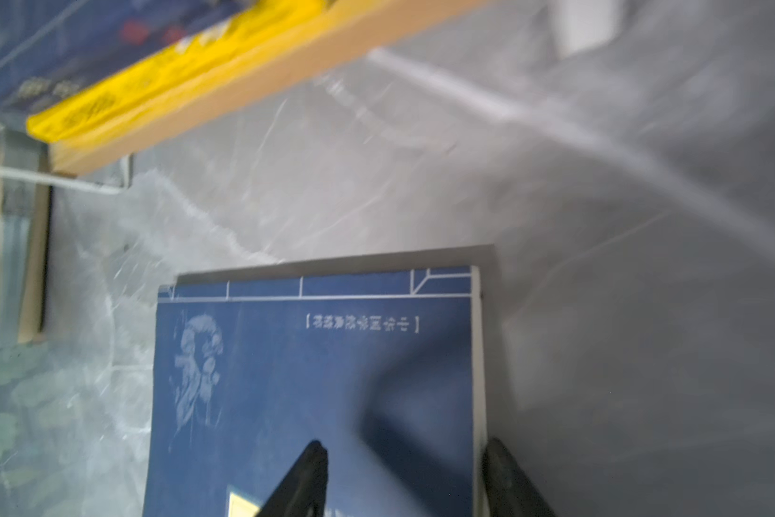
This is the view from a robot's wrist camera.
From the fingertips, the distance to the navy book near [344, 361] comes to 3 cm.
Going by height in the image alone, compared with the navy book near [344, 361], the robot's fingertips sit lower.
